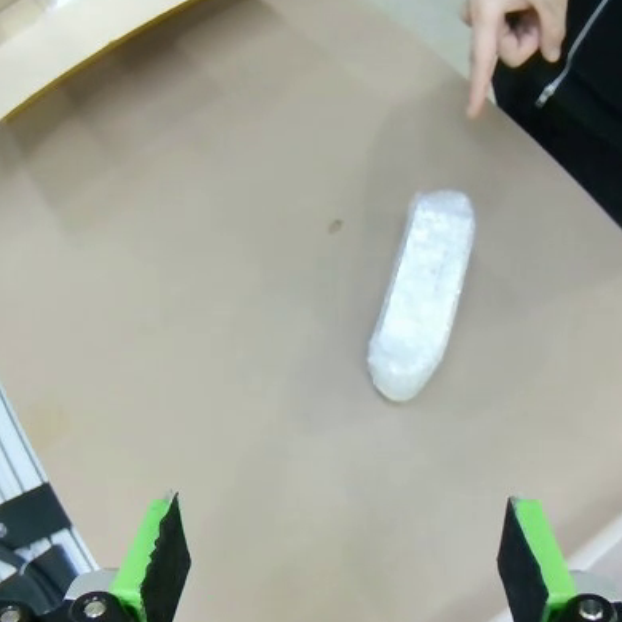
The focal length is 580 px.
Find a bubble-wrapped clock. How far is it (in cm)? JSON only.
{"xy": [421, 294], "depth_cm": 43.6}
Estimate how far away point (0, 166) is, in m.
0.596
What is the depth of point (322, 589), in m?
0.444
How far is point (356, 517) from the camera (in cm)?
46.1
